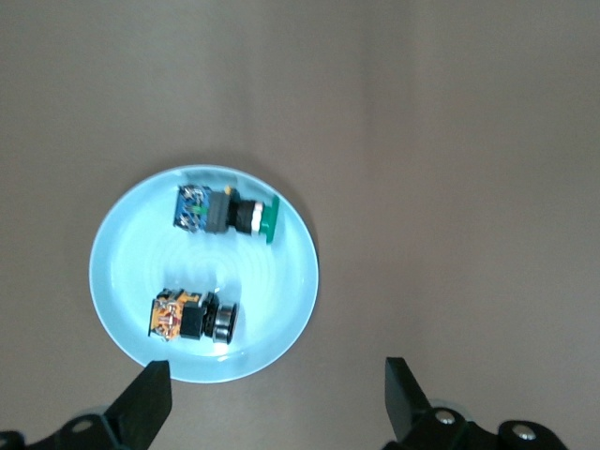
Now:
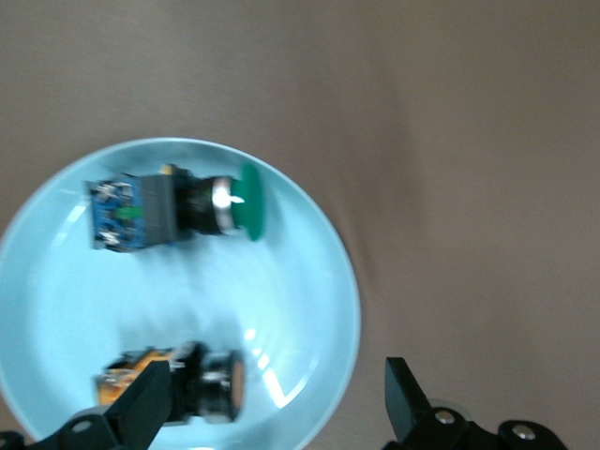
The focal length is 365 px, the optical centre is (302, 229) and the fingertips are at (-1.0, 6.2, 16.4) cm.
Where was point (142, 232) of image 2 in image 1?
[204, 224]
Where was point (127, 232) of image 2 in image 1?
[194, 221]
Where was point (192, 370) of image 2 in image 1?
[211, 309]
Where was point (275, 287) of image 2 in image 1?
[269, 272]
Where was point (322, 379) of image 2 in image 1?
[281, 333]
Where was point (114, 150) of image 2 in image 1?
[198, 168]
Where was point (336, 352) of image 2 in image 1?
[294, 319]
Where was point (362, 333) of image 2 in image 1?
[313, 312]
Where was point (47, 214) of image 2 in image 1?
[142, 193]
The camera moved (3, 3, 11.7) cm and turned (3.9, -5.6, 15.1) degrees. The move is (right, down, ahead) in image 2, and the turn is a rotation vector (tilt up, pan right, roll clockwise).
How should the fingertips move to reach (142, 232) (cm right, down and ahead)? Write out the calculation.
Match in image 1: (204, 224)
Lens distortion: small
Corrected for the turn = (204, 224) rotated by (-3.9, 5.6, -15.1) degrees = (246, 269)
Disparity in x = 246 - 142 = 104 px
Pixels from centre = 246 - 302 = -56 px
Depth = (focal length · move right - pixels from centre · move ahead) / disparity = (365 · 3 - (-56) · 11.7) / 104 = (1095 - (-655.2)) / 104 = 1750.2 / 104 = 16.8 cm
Right of the camera = (x - centre x) · depth / focal length = (142 - 302) · 16.8 / 365 = -7.4 cm
Down from the camera = (y - centre y) · depth / focal length = (232 - 229) · 16.8 / 365 = 0.1 cm
Offset = (right, down, depth) - fingertips = (-7.4, 0.1, 16.8) - (-1.0, 6.2, 16.4) = (-6.4, -6.1, 0.4) cm
If I closed now, would that point be between the fingertips? no
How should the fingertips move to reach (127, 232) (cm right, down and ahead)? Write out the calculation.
Match in image 1: (194, 221)
Lens distortion: small
Corrected for the turn = (194, 221) rotated by (-3.9, 5.6, -15.1) degrees = (236, 269)
Disparity in x = 236 - 127 = 109 px
Pixels from centre = 236 - 302 = -66 px
Depth = (focal length · move right - pixels from centre · move ahead) / disparity = (365 · 3 - (-66) · 11.7) / 109 = (1095 - (-772.2)) / 109 = 1867.2 / 109 = 17.1 cm
Right of the camera = (x - centre x) · depth / focal length = (127 - 302) · 17.1 / 365 = -8.2 cm
Down from the camera = (y - centre y) · depth / focal length = (232 - 229) · 17.1 / 365 = 0.1 cm
Offset = (right, down, depth) - fingertips = (-8.2, 0.1, 17.1) - (-1.0, 6.2, 16.4) = (-7.2, -6.1, 0.7) cm
If I closed now, would that point be between the fingertips? no
